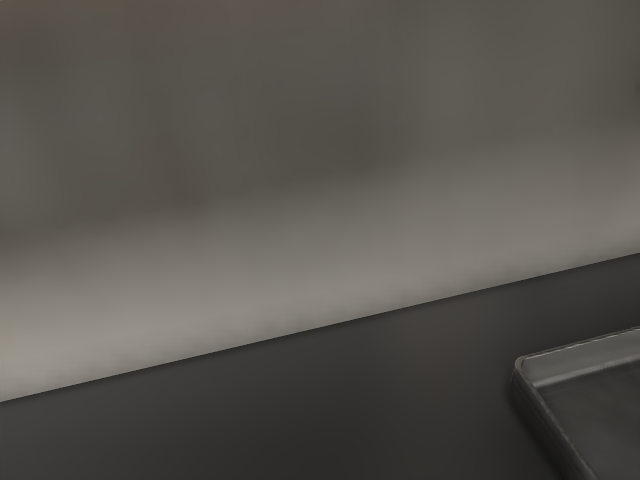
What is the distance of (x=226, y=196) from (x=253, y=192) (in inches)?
0.70

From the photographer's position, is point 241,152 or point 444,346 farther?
point 444,346

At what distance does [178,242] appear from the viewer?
36.7 cm

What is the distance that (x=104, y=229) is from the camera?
34.7 centimetres

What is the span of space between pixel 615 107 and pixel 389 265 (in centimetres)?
20.1

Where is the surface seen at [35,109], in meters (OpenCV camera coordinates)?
(-0.154, -0.071, 0.294)

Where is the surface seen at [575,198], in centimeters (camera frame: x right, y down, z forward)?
(20.7, -3.4, 43.9)

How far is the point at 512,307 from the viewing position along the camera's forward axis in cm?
45.6

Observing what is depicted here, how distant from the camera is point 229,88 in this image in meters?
0.32

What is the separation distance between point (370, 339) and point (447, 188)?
13.5cm

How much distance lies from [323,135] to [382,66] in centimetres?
5.5

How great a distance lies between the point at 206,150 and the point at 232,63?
0.06 m

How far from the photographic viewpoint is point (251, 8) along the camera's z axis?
292 millimetres

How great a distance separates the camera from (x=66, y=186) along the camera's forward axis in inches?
12.75

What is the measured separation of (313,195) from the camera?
1.223 feet

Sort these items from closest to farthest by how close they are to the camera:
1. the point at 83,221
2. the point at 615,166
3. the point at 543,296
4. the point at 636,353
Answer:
the point at 83,221 → the point at 636,353 → the point at 615,166 → the point at 543,296

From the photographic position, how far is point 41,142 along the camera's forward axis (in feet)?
1.00

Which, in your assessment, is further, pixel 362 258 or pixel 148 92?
pixel 362 258

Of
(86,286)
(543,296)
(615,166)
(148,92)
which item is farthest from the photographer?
(543,296)

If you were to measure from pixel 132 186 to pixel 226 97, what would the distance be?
8.1cm

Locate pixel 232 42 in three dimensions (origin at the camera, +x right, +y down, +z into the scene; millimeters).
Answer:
(-48, -109, 300)

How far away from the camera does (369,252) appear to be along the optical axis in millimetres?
417

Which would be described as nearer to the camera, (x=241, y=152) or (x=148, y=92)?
(x=148, y=92)
